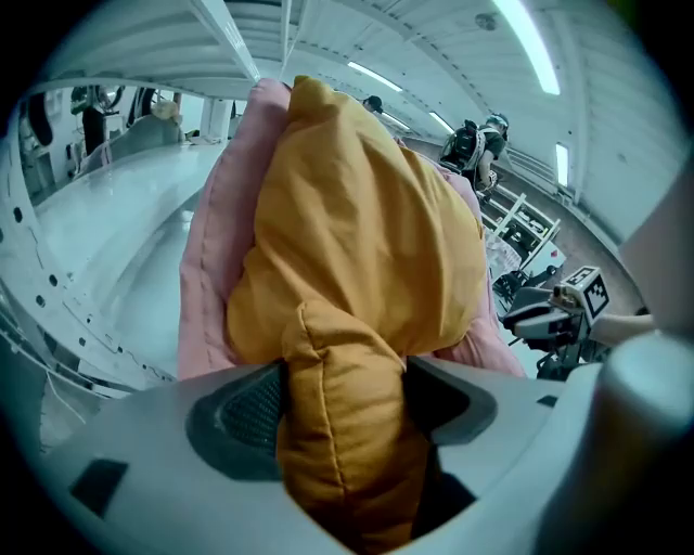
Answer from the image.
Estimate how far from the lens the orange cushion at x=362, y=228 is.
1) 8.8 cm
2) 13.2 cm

2

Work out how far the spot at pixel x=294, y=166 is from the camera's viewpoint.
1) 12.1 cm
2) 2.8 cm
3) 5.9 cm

1

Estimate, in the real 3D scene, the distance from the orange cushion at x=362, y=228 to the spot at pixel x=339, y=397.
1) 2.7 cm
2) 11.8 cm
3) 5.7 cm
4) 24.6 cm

2

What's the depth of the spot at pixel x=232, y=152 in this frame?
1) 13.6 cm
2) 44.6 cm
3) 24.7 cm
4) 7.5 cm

1

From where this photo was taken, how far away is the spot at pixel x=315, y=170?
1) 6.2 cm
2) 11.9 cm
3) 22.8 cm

2

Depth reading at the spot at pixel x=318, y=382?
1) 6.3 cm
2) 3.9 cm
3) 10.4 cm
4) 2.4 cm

1

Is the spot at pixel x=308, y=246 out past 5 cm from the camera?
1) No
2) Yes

2

